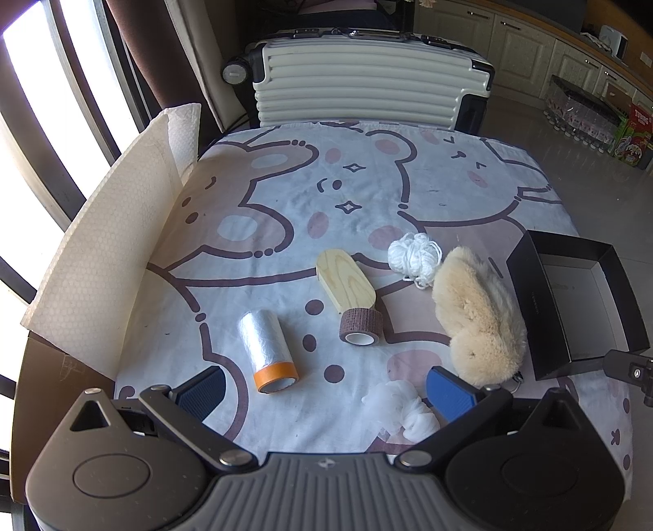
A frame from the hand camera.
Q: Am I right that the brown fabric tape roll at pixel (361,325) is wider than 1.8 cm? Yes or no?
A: Yes
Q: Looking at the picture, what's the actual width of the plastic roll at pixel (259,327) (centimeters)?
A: Around 3.9 cm
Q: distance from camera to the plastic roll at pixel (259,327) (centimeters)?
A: Around 30.2 cm
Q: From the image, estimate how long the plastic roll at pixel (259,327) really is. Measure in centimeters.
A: Around 8.6 cm
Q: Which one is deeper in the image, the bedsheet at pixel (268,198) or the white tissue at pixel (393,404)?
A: The bedsheet
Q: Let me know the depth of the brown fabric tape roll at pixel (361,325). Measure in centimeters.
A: Around 29.4 cm
